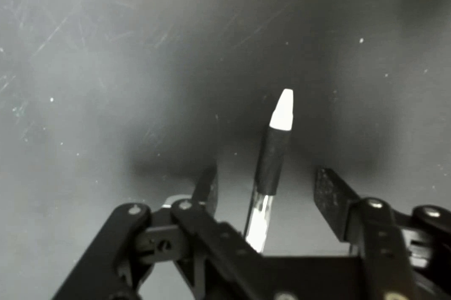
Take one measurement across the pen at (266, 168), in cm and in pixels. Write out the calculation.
Physical size ~ 1.3 cm
Edge pixels: (256, 166), (280, 172)
Size in the image = sqrt((280 - 256)**2 + (172 - 166)**2) = 25 px
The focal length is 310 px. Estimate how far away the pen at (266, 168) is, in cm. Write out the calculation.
Distance from the camera = focal length * physical size / size in the image = 310 * 1.3 / 25 = 16.1 cm
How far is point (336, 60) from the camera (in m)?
0.152
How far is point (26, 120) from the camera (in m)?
0.151
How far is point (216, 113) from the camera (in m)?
0.156
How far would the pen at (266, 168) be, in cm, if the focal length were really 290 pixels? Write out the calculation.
Distance from the camera = focal length * physical size / size in the image = 290 * 1.3 / 25 = 15.1 cm
